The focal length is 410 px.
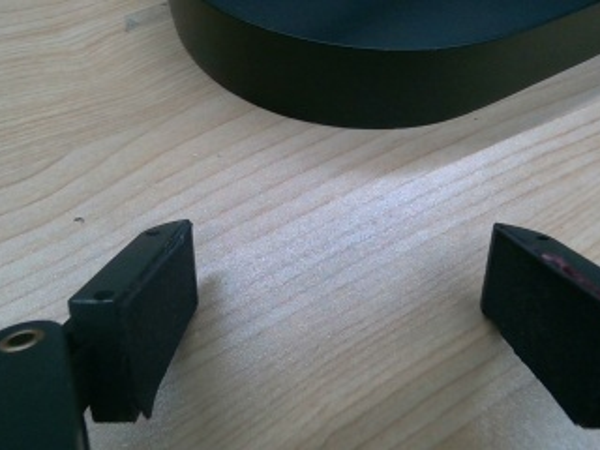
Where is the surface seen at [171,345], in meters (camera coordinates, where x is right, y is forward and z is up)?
(-0.025, 0.077, -0.023)

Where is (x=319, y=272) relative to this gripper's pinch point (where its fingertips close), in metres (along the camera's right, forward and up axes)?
(-0.005, -0.005, -0.006)

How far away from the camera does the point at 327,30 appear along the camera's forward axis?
15.4 cm

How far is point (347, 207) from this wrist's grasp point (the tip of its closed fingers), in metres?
0.013

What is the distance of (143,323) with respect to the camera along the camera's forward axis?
6.6 cm

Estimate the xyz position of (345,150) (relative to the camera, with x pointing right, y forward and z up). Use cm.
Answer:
(1.4, 12.8, 2.3)

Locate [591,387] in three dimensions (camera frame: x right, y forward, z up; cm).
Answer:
(4.6, 6.4, -2.6)

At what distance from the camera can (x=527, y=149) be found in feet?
0.421

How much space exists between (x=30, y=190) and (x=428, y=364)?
0.121 metres

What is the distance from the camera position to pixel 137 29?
0.512ft

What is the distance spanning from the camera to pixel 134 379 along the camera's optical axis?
6.3 cm

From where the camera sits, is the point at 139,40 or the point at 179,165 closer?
the point at 179,165

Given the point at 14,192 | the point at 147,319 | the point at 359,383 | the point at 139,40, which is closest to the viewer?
the point at 147,319

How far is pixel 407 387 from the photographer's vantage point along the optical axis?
9.4 centimetres

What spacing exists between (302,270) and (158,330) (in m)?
0.045

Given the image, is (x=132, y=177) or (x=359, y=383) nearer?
(x=359, y=383)

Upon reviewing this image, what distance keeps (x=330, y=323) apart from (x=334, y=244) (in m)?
0.022

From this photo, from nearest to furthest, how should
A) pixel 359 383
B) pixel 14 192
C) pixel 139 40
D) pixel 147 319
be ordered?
pixel 147 319
pixel 359 383
pixel 14 192
pixel 139 40

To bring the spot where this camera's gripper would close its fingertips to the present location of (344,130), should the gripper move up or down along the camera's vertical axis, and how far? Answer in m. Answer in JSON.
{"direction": "up", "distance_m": 0.037}

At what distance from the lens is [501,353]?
0.322 ft

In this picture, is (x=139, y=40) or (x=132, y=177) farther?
(x=139, y=40)

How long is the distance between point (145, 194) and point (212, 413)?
0.064 m

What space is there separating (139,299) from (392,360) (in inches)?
2.41

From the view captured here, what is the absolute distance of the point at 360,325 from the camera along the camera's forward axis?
0.101 m

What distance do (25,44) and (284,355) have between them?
0.497ft

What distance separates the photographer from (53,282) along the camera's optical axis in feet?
0.348

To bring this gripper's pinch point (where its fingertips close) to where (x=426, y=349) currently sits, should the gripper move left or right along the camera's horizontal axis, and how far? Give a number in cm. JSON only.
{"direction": "right", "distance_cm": 2.1}
